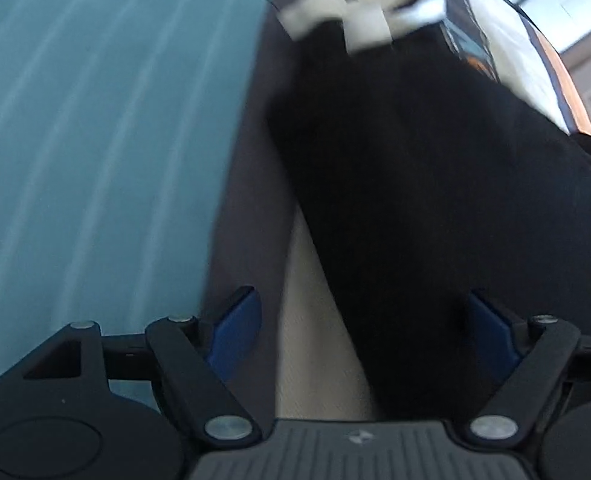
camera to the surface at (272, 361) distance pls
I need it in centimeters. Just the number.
16.5
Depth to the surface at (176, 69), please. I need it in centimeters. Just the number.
19.7
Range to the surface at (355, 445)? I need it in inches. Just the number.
2.4
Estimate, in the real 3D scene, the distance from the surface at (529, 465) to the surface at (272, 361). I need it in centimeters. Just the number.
12.2
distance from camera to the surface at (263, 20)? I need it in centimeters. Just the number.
24.0
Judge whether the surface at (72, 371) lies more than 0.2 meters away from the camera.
no
